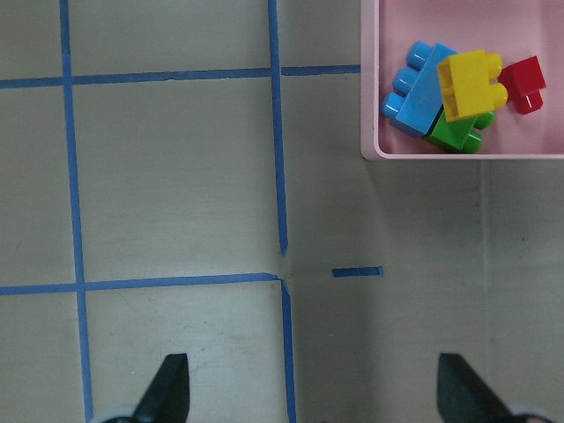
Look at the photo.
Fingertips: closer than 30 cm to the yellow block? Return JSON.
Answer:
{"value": false}
